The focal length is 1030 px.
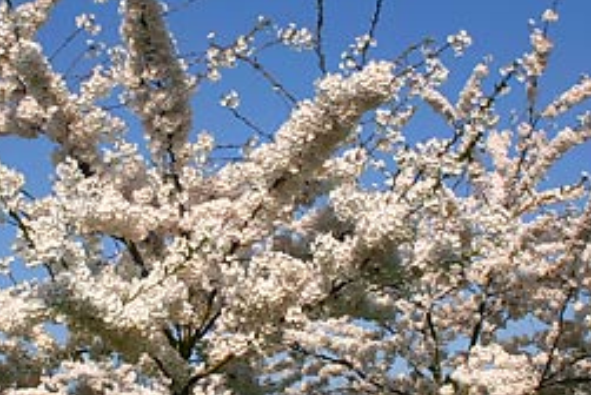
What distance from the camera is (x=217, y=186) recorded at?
8162 mm

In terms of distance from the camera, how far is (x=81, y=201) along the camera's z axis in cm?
710

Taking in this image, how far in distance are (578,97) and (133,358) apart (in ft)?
20.5

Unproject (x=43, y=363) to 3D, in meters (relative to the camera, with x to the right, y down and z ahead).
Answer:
(-1.95, 1.29, 7.83)

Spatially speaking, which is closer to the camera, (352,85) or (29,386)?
(352,85)

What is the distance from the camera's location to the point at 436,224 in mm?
10082

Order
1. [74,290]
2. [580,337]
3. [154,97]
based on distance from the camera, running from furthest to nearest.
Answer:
1. [580,337]
2. [154,97]
3. [74,290]

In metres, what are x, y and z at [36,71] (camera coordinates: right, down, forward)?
(-1.92, -0.94, 7.53)

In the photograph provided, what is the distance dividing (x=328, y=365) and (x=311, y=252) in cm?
267

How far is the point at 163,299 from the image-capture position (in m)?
6.74

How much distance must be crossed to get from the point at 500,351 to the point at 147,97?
4.07 m

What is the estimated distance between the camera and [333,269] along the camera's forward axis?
7388 mm

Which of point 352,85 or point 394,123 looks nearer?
point 352,85

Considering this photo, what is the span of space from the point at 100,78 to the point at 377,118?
7.31 ft

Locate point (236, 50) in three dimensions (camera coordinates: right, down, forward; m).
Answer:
(-0.47, -1.17, 8.17)

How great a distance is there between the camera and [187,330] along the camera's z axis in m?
7.62

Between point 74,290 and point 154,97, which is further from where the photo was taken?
point 154,97

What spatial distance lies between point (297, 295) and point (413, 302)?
275cm

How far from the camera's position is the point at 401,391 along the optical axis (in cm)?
1006

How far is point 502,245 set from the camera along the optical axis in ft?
32.6

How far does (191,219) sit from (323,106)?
1324 millimetres

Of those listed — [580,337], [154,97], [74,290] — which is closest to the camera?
[74,290]

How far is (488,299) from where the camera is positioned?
10.5 m
